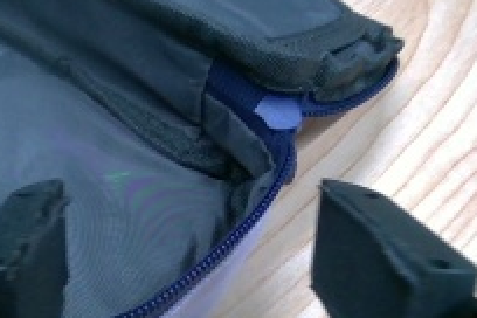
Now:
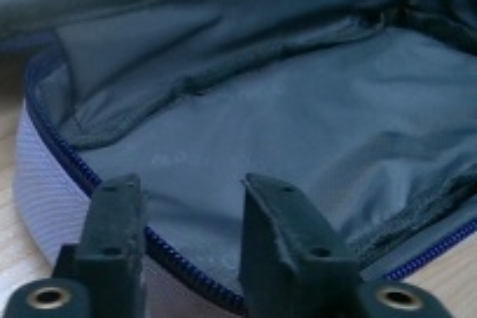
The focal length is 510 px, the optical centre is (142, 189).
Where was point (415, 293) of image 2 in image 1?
on the gripper
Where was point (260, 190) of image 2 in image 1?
on the gripper
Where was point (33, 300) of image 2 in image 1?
on the gripper
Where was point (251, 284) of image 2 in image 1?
on the gripper
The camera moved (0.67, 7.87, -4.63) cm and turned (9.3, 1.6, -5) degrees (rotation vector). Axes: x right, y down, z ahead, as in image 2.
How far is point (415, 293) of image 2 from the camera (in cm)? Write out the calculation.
Same point in image 1: it moves with the camera, so can't triangulate
Depth ≈ 7.0 cm
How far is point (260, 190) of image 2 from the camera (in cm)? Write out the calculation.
Same point in image 1: it moves with the camera, so can't triangulate
Depth ≈ 9.5 cm
